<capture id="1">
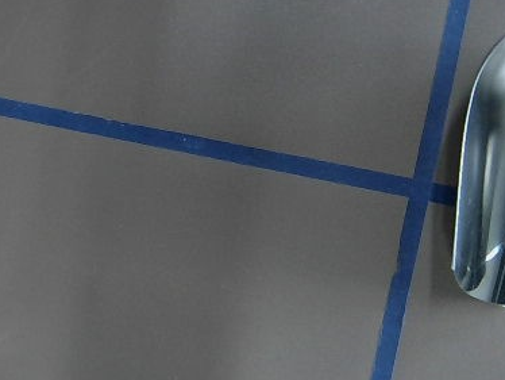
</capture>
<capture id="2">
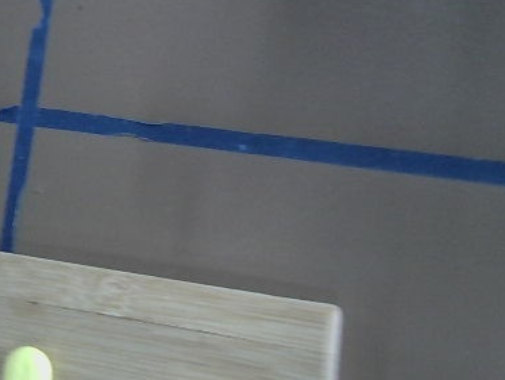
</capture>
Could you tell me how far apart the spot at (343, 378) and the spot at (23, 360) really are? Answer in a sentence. Between the spot at (343, 378) and the spot at (23, 360), the distance is 14.3 cm.
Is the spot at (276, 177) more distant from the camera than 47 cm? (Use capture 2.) No.
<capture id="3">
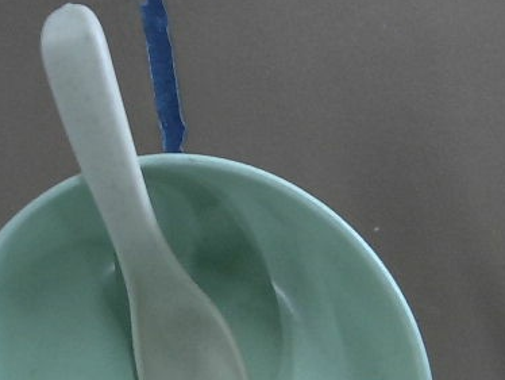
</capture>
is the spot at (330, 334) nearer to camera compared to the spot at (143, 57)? Yes.
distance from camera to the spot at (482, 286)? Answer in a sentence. The spot at (482, 286) has a depth from the camera of 21.9 cm.
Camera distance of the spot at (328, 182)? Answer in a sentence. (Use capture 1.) From the lens, the spot at (328, 182) is about 33.4 cm away.
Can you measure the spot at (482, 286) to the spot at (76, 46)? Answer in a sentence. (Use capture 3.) The distance separating the spot at (482, 286) and the spot at (76, 46) is roughly 16.5 cm.
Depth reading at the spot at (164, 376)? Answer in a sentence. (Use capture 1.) The distance between the lens and the spot at (164, 376) is 33.3 cm.
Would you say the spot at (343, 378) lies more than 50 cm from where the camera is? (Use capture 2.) No.
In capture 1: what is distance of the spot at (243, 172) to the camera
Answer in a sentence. The camera sees the spot at (243, 172) at a depth of 33.4 cm.
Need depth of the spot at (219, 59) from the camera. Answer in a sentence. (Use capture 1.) The picture puts the spot at (219, 59) at a depth of 33.6 cm.
